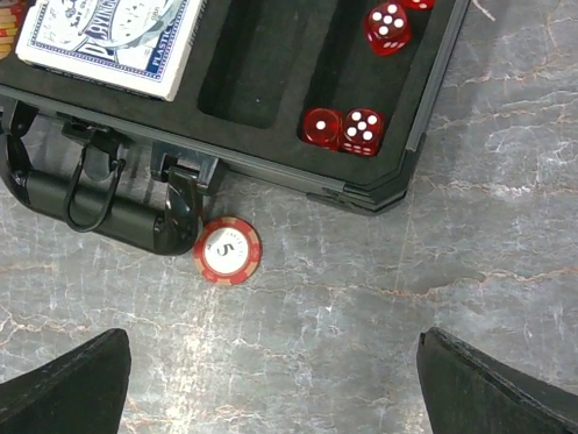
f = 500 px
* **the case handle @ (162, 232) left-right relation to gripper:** left
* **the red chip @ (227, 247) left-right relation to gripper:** left
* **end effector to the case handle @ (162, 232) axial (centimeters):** 11.4
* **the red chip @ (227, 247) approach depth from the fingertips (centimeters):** 11.7
